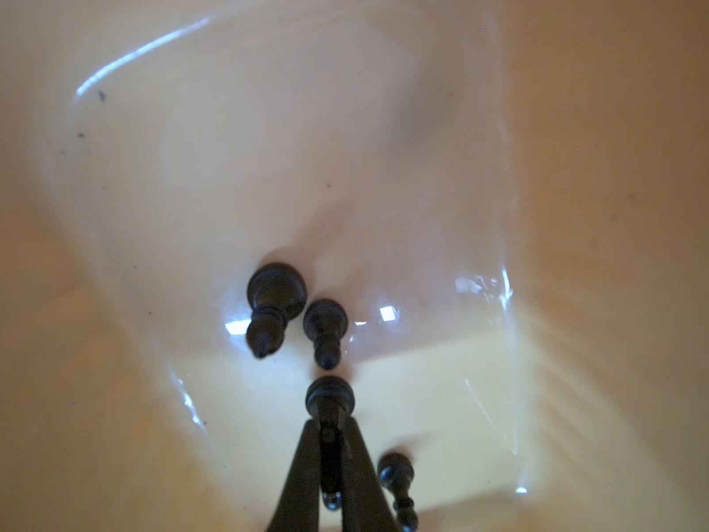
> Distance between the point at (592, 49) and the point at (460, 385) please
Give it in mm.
~104 mm
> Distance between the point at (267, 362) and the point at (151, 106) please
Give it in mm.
~87 mm
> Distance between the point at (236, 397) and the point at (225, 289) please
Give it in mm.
~44 mm
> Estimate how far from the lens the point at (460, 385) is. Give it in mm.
~124 mm
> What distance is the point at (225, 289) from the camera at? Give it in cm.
~10.0 cm
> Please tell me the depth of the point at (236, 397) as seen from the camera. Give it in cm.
~11.5 cm
